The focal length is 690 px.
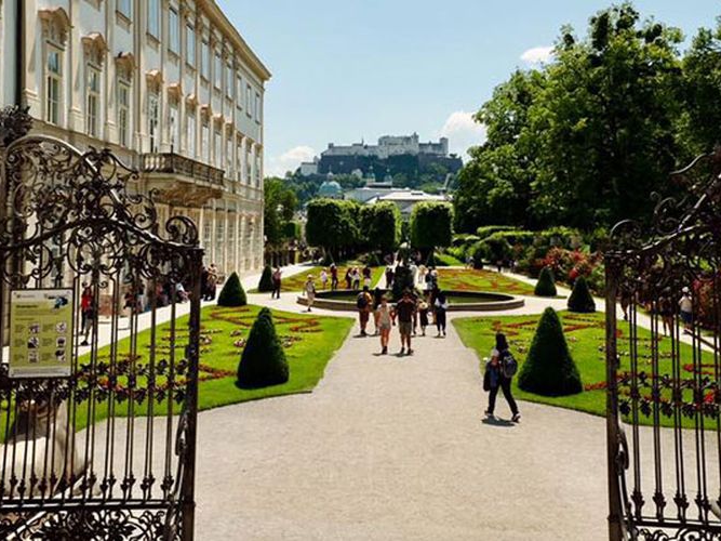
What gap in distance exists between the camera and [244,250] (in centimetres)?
4481

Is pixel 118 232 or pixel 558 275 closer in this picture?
pixel 118 232

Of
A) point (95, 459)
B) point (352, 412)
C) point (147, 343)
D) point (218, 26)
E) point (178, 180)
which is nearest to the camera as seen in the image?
point (95, 459)

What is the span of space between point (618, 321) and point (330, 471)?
1644 centimetres

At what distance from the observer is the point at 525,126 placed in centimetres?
4942

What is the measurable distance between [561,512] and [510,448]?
2.33 metres

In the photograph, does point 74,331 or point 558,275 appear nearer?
point 74,331

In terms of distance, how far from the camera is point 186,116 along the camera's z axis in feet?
106

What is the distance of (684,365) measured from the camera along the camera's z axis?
49.1 feet

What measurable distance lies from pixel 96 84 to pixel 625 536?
2213 centimetres

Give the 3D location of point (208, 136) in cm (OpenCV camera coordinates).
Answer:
(-802, -702, 3600)

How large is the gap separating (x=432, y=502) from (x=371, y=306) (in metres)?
14.1

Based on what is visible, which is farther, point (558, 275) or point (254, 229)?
point (254, 229)

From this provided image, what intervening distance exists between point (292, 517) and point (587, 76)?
34483 mm

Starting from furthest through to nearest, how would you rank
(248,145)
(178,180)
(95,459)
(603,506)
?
(248,145), (178,180), (95,459), (603,506)

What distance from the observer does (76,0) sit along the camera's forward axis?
20935 millimetres

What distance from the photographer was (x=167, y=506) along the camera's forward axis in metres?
5.85

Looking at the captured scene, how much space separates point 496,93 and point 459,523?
51113 mm

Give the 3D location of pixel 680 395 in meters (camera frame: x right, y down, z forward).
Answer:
(2.67, 1.04, 5.73)

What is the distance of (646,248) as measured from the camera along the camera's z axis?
19.2ft

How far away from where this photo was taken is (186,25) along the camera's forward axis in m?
31.7

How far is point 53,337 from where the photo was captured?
6.02 metres

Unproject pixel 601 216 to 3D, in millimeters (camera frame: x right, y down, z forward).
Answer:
(13927, -3090, 39650)
